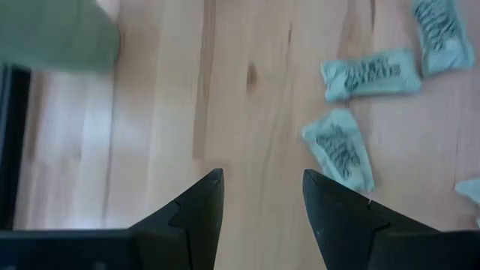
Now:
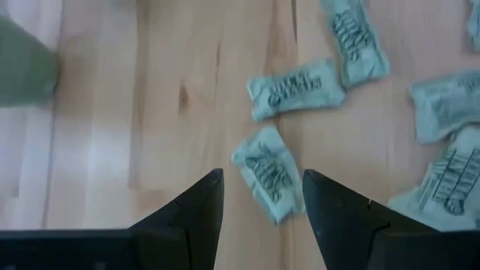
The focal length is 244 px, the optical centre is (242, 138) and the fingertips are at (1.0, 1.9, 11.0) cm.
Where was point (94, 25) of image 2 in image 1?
out of view
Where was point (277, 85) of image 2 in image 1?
[355, 70]
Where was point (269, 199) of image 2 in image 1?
[339, 176]
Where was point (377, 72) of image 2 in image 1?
[459, 63]
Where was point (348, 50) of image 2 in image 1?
[431, 40]
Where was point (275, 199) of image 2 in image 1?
[345, 176]
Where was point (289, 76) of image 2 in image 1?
[367, 62]
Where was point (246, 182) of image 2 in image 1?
[316, 159]
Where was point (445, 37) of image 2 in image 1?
out of view
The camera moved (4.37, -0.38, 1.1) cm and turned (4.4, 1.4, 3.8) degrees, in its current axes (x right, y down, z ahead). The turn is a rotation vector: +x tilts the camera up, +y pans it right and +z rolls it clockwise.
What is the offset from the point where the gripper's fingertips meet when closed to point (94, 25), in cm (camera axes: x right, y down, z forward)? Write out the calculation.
Same point in image 1: out of view, so can't triangulate
Estimated depth: about 22.3 cm
Right of the camera: about -13.8 cm
Down from the camera: about -10.4 cm
From the fingertips = (right, down, depth) - fingertips = (-13.8, -10.4, 22.3) - (1.0, 1.9, 11.0) = (-14.8, -12.3, 11.3) cm
Between the fingers? no
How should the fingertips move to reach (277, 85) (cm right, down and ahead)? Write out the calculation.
Same point in image 1: (355, 70)
Lens distortion: small
With the camera's turn undone = (355, 70) rotated by (-4.4, -1.4, -3.8) degrees = (342, 84)
Disparity in x = 342 - 277 = 65 px
Pixels from centre = 342 - 242 = 100 px
Depth = (focal length * move right - pixels from centre * move ahead) / disparity = (244 * 4.37 - 100 * 1.1) / 65 = (1066.28 - 110) / 65 = 956.28 / 65 = 14.7 cm
Right of the camera = (x - centre x) * depth / focal length = (277 - 242) * 14.7 / 244 = 2.1 cm
Down from the camera = (y - centre y) * depth / focal length = (85 - 138) * 14.7 / 244 = -3.2 cm
From the fingertips = (right, down, depth) - fingertips = (2.1, -3.2, 14.7) - (1.0, 1.9, 11.0) = (1.1, -5.1, 3.7) cm
Between the fingers? no
